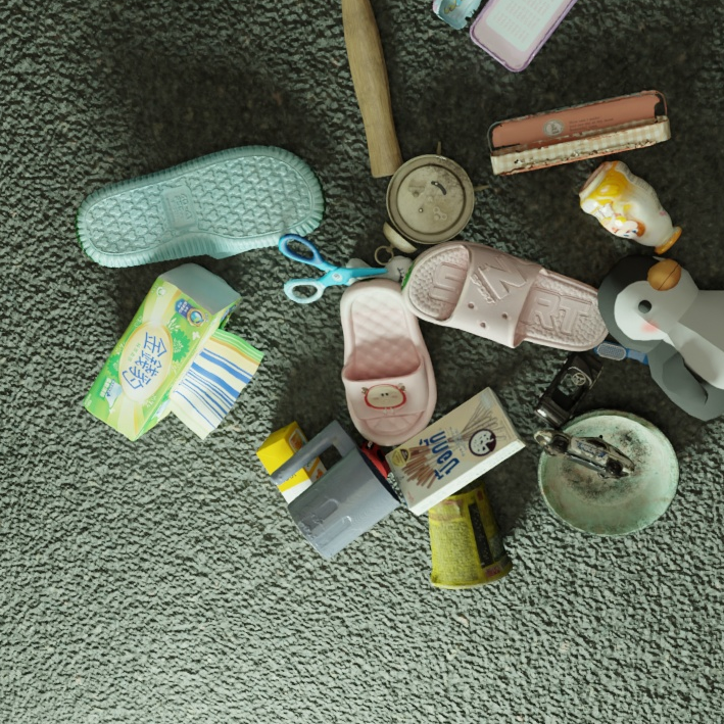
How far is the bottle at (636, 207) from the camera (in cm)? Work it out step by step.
Opposite edges: (592, 173), (674, 244)
Real size across the line of sight ≈ 11.4 cm
Apparent size = √((674 − 592)² + (244 − 173)²) = 108 px
Focal length ≈ 940 px
Depth = focal length × real size / apparent size = 940 × 11.4 / 108 = 99.2 cm
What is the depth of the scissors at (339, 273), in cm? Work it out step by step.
Opposite edges: (283, 235), (387, 275)
Real size across the line of sight ≈ 12.1 cm
Apparent size = √((387 − 283)² + (275 − 235)²) = 111 px
Depth = focal length × real size / apparent size = 940 × 12.1 / 111 = 102.5 cm
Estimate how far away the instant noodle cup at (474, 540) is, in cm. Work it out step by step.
Opposite edges: (455, 493), (487, 583)
Real size across the line of sight ≈ 11.3 cm
Apparent size = √((487 − 455)² + (583 − 493)²) = 96 px
Depth = focal length × real size / apparent size = 940 × 11.3 / 96 = 110.6 cm
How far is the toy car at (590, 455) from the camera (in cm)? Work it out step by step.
Opposite edges: (537, 431), (634, 471)
Real size across the line of sight ≈ 11.4 cm
Apparent size = √((634 − 537)² + (471 − 431)²) = 105 px
Depth = focal length × real size / apparent size = 940 × 11.4 / 105 = 102.1 cm
